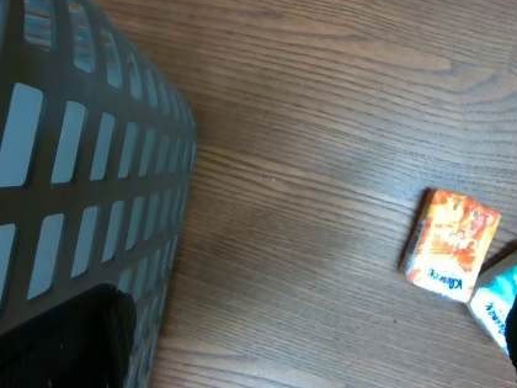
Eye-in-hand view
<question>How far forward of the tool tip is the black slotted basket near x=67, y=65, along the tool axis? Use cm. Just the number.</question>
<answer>4.6</answer>
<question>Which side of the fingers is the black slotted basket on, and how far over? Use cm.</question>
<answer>left by 7.2</answer>
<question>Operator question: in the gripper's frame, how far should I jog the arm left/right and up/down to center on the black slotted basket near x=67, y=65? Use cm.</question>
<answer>left by 7.2, then up by 4.8</answer>
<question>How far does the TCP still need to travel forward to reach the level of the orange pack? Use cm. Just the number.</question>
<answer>17.9</answer>
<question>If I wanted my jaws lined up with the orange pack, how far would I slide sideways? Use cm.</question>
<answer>right by 10.3</answer>
